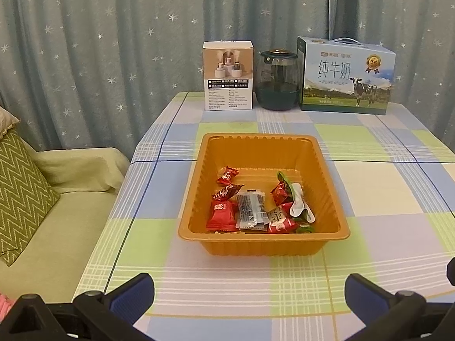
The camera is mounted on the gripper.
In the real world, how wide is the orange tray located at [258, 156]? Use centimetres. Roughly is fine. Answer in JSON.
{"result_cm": 21}
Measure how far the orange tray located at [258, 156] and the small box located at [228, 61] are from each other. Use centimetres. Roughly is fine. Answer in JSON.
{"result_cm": 33}
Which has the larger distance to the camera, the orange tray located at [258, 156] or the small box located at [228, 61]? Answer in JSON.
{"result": "small box"}
